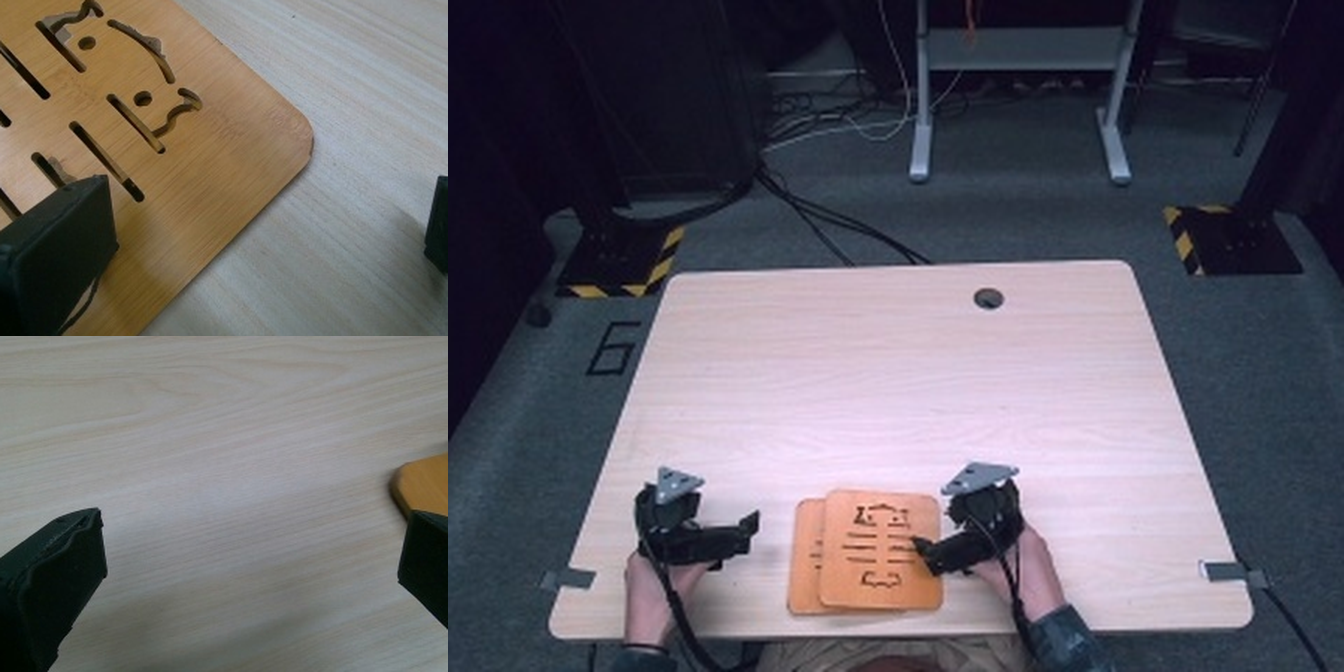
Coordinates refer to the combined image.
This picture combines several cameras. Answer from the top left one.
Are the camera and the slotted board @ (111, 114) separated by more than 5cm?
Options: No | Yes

Yes

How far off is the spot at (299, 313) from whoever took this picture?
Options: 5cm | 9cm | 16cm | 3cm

9cm

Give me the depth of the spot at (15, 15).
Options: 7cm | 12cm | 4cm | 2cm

12cm

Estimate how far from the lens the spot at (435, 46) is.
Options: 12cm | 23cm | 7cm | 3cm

12cm

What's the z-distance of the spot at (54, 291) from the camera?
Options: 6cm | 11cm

6cm

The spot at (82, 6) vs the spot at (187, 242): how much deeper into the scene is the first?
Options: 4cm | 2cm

2cm

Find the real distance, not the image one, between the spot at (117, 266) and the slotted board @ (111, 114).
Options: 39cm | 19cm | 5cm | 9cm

5cm

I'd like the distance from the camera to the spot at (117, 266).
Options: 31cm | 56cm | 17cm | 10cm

10cm

